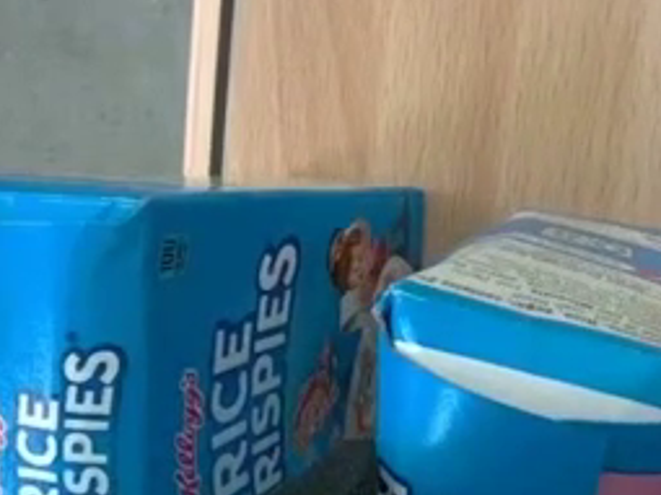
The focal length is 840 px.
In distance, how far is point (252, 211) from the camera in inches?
5.58

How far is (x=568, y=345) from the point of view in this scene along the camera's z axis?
86 mm

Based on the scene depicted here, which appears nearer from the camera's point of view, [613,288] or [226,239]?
[613,288]

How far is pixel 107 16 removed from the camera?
1.29m

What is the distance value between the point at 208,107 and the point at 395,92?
0.08m

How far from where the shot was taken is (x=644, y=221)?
0.20 m

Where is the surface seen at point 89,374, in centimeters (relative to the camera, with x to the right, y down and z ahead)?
(-3.2, 1.8, 11.8)

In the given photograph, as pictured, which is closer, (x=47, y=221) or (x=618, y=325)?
(x=618, y=325)

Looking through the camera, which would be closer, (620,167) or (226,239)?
(226,239)

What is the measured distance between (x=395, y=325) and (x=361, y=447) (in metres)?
0.02

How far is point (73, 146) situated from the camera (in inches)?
52.68

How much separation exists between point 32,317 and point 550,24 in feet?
0.47

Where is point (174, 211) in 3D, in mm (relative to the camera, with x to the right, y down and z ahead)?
(-21, -5, 122)

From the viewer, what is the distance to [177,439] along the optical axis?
0.419ft

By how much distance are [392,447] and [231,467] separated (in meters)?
0.06

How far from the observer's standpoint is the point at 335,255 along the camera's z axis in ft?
0.57

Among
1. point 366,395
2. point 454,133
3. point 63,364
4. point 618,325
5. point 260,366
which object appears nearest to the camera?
point 618,325

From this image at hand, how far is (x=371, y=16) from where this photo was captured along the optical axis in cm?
22.6

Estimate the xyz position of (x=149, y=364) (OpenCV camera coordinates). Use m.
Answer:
(-0.025, 0.017, 0.120)

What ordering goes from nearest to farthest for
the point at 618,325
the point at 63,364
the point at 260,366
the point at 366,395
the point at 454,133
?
the point at 618,325 < the point at 63,364 < the point at 260,366 < the point at 366,395 < the point at 454,133

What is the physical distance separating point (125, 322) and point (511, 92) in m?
0.13

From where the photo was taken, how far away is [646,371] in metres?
0.08
